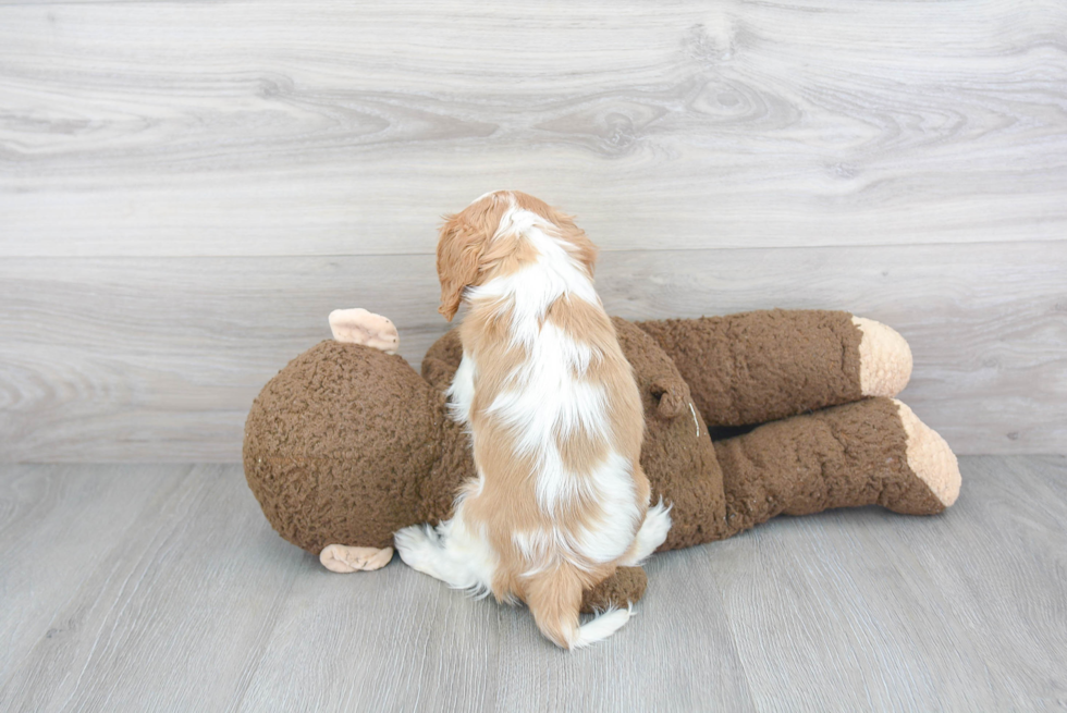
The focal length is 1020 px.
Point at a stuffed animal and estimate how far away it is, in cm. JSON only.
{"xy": [685, 375], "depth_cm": 77.9}
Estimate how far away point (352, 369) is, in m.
0.706
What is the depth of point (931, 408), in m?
0.850
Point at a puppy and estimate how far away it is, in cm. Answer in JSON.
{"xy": [539, 422], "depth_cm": 63.4}
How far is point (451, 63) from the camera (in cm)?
75.4
